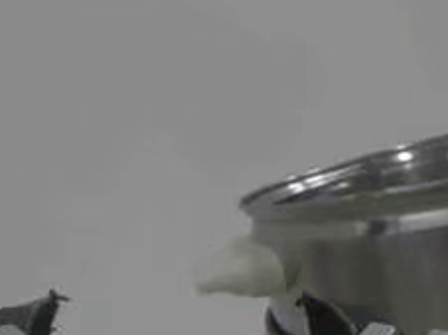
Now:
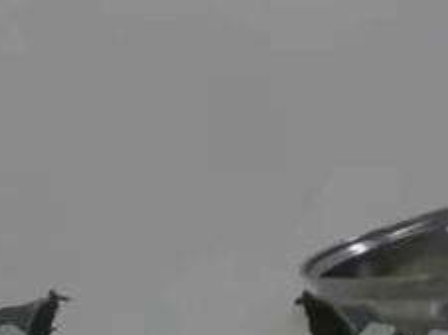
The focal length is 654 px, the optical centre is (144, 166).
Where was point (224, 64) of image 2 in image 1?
[175, 10]
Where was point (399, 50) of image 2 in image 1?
[347, 2]
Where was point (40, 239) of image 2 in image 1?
out of view
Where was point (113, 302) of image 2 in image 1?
[62, 244]
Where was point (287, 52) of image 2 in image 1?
[237, 0]
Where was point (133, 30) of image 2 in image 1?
out of view
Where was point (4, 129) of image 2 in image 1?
out of view
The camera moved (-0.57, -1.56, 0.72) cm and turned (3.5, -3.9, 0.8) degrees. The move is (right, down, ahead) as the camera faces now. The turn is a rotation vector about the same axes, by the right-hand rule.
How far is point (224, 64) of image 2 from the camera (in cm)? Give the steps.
In image 1: (175, 10)
Lens distortion: small
Corrected for the turn = (175, 10) rotated by (-3.5, 3.9, -0.8) degrees = (217, 50)
Disparity in y = 50 - 64 = -14 px
Pixels from centre = 50 - 166 = -116 px
Depth = (focal length × move down - pixels from centre × move ahead) / disparity = (654 × (-1.56) - (-116) × 0.72) / (-14) = (-1020.24 - (-83.52)) / (-14) = -936.72 / (-14) = 66.9 cm
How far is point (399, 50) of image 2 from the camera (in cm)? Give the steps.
In image 1: (347, 2)
Lens distortion: small
Corrected for the turn = (347, 2) rotated by (-3.5, 3.9, -0.8) degrees = (392, 37)
Disparity in y = 37 - 50 = -13 px
Pixels from centre = 37 - 166 = -129 px
Depth = (focal length × move down - pixels from centre × move ahead) / disparity = (654 × (-1.56) - (-129) × 0.72) / (-13) = (-1020.24 - (-92.88)) / (-13) = -927.36 / (-13) = 71.3 cm
